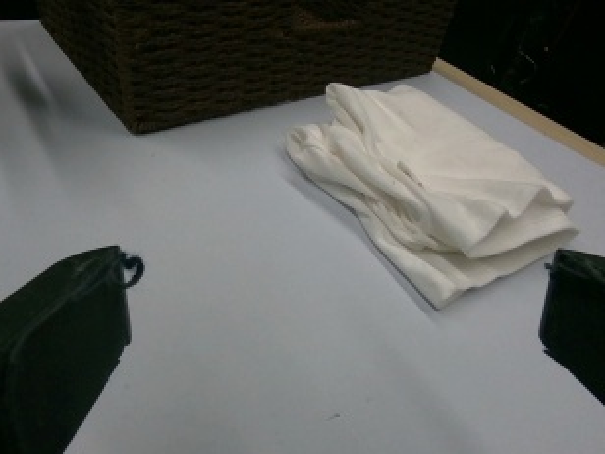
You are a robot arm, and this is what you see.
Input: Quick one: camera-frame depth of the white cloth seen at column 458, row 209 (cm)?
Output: 25.7 cm.
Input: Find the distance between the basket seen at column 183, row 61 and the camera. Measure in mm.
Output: 324 mm.
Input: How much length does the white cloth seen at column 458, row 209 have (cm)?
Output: 18.8 cm.
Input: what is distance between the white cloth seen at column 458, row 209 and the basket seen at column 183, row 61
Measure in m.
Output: 0.227 m.
